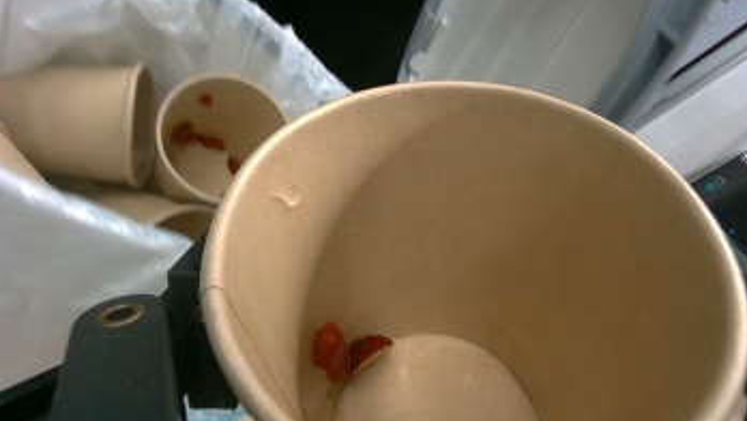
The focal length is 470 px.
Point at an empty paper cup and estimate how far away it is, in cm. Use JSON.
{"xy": [464, 282], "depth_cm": 13.7}
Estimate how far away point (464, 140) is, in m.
0.104
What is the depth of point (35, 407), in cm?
6.2
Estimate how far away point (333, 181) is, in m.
0.096
